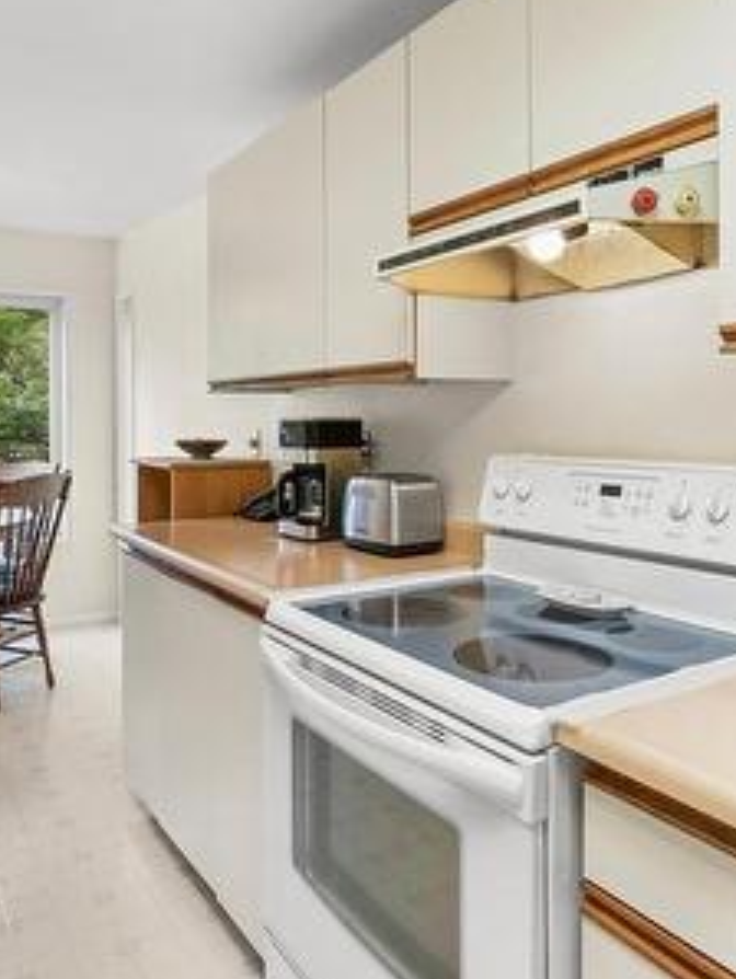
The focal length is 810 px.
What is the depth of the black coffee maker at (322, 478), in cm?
246.9
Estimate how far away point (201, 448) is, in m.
3.17
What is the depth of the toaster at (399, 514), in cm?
208.4
